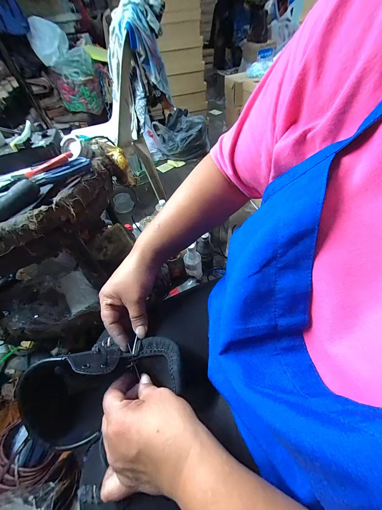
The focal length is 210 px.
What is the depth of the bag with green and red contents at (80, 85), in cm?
131.0
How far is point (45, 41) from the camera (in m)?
1.092
